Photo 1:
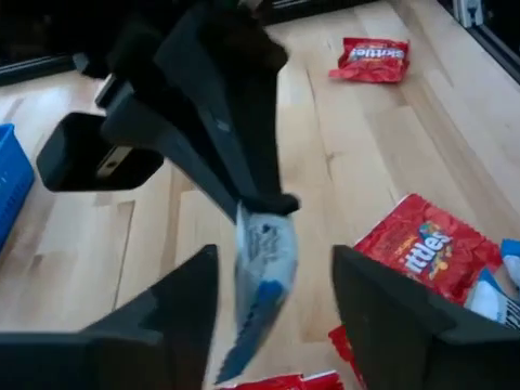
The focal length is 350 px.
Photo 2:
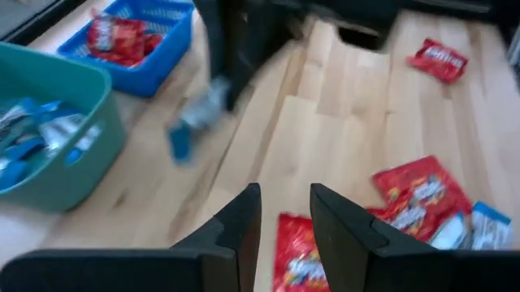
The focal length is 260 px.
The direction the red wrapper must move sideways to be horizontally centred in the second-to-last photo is left.
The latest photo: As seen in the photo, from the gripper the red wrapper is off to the right.
